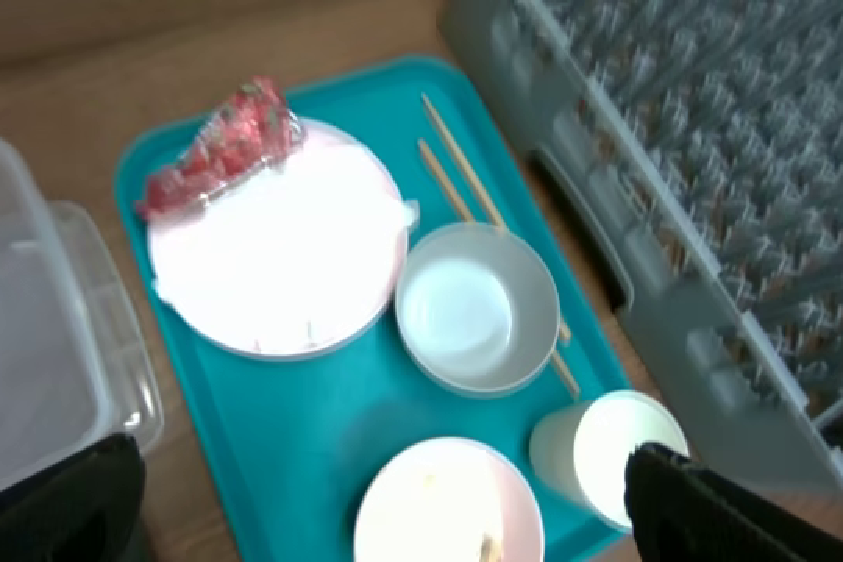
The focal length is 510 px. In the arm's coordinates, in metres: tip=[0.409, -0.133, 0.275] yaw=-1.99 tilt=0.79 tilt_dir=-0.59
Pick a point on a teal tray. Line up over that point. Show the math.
Teal tray: pixel (303, 423)
Spot straight below the gripper: (317, 450)
Gap right in the image ≈ -0.010 m
Gap up in the image ≈ 0.017 m
Image right, in the arm's axes = (cos(yaw), sin(yaw)) = (cos(-1.99), sin(-1.99)) = (-0.407, -0.913)
Image up, in the arm's axes = (-sin(yaw), cos(yaw)) = (0.913, -0.407)
Move = gap right × image right + gap up × image up = -0.010 × (-0.407, -0.913) + 0.017 × (0.913, -0.407) = (0.020, 0.002) m
Goal = tip + move = (0.409, -0.133) + (0.020, 0.002) = (0.429, -0.131) m
Length of the move = √(0.020² + 0.002²) = 0.02010 m
Already lined up (within 0.02 m)? 0.02010 ≥ 0.02, so no
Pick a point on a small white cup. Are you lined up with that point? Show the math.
Small white cup: pixel (589, 436)
Spot straight below the gripper: (317, 450)
Gap right in the image ≈ 0.157 m
Gap up in the image ≈ 0.010 m
Image right, in the arm's axes = (cos(yaw), sin(yaw)) = (cos(-1.99), sin(-1.99)) = (-0.407, -0.913)
Image up, in the arm's axes = (-sin(yaw), cos(yaw)) = (0.913, -0.407)
Move = gap right × image right + gap up × image up = 0.157 × (-0.407, -0.913) + 0.010 × (0.913, -0.407) = (-0.055, -0.147) m
Goal = tip + move = (0.409, -0.133) + (-0.055, -0.147) = (0.354, -0.280) m
Length of the move = √((-0.055)² + (-0.147)²) = 0.157 m
Lined up (within 0.02 m)? 0.157 ≥ 0.02, so no
